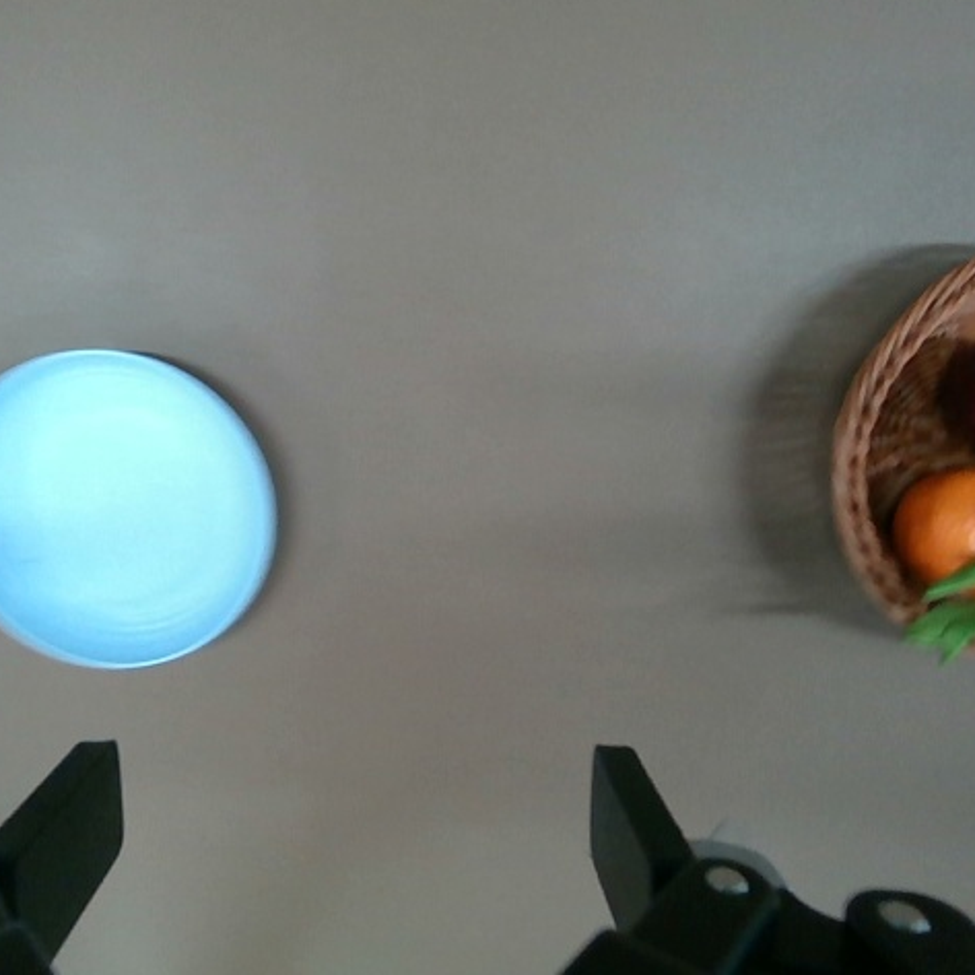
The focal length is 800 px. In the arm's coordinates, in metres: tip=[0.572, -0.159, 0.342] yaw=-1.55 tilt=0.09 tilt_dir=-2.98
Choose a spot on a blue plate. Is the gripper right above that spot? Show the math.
Blue plate: pixel (108, 499)
Where the gripper would land: (383, 493)
Error right in the image ≈ -0.170 m
Error up in the image ≈ 0.002 m
Image right, in the arm's axes = (cos(yaw), sin(yaw)) = (cos(-1.55), sin(-1.55)) = (0.021, -1.000)
Image up, in the arm's axes = (-sin(yaw), cos(yaw)) = (1.000, 0.021)
Move = error right * image right + error up * image up = -0.170 * (0.021, -1.000) + 0.002 * (1.000, 0.021) = (-0.002, 0.170) m
Goal = tip + move = (0.572, -0.159) + (-0.002, 0.170) = (0.570, 0.011) m
Length of the move = sqrt((-0.002)^2 + 0.170^2) = 0.170 m
Lined up (within 0.02 m)? 0.170 >= 0.02, so no
